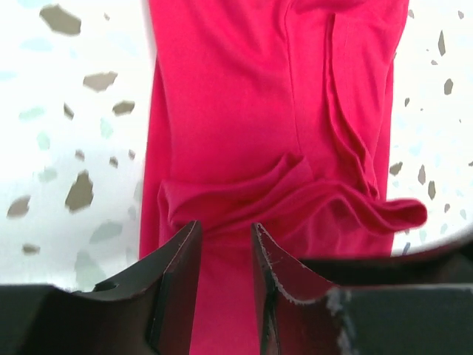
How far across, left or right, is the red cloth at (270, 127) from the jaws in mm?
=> 30 mm to the right
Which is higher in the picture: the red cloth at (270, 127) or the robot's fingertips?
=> the red cloth at (270, 127)
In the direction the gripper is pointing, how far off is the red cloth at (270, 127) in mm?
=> ~87 mm
